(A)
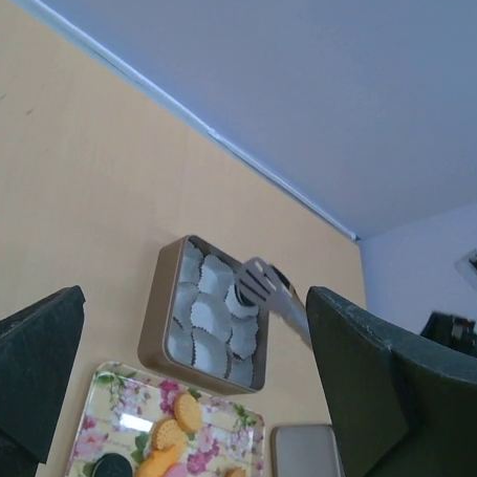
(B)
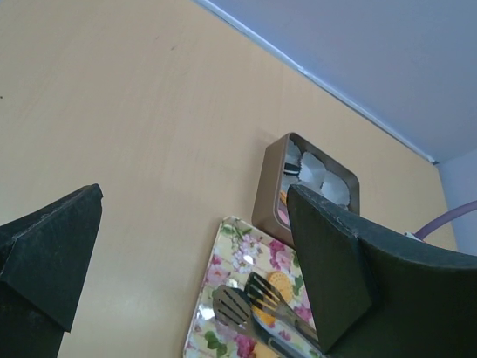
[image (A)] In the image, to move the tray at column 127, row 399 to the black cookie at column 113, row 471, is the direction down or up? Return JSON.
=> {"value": "down"}
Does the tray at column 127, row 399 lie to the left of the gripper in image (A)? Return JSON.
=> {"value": true}
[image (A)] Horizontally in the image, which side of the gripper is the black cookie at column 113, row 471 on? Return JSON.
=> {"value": "left"}
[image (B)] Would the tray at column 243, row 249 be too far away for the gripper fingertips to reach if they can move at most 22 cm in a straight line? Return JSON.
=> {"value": true}
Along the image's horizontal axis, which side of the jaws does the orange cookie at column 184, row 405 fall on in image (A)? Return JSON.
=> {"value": "left"}
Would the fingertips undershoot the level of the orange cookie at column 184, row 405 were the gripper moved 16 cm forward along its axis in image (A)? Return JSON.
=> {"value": false}
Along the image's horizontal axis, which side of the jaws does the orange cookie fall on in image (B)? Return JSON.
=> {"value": "right"}
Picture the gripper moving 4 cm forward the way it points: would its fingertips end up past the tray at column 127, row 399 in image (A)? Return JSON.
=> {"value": false}
